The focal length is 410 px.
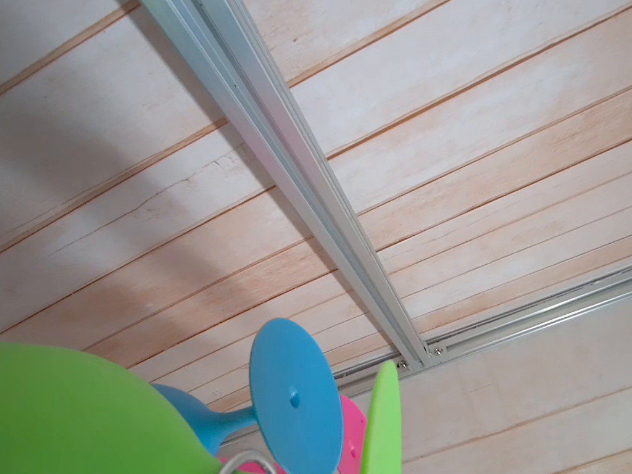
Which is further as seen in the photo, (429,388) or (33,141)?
(429,388)

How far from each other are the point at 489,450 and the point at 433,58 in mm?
528

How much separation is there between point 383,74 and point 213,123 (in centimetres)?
11.5

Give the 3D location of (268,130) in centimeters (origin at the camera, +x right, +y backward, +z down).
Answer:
(-2.5, -24.5, -5.3)

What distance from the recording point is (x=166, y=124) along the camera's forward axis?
28.2 cm

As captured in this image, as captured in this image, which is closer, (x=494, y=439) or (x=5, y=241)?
(x=5, y=241)

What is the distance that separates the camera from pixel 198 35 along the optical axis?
0.648ft

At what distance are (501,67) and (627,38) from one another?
0.330 ft

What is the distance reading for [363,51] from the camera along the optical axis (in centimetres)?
27.3

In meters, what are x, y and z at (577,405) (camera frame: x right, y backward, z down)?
(0.385, -0.548, 0.231)

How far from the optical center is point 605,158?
0.398 metres

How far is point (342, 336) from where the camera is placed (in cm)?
58.4

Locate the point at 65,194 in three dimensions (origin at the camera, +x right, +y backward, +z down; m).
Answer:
(-0.165, -0.302, -0.024)

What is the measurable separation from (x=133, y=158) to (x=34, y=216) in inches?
3.25

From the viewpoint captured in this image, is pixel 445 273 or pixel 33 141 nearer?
pixel 33 141

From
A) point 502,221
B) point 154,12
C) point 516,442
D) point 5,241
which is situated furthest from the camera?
point 516,442

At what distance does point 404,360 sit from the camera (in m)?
0.635

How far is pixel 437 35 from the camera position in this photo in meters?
0.275

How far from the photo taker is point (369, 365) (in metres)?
0.663

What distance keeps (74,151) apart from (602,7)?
35.3 centimetres

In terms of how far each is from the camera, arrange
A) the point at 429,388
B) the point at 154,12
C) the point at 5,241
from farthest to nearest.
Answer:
the point at 429,388
the point at 5,241
the point at 154,12

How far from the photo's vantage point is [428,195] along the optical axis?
389mm

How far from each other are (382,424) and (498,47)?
0.269 m
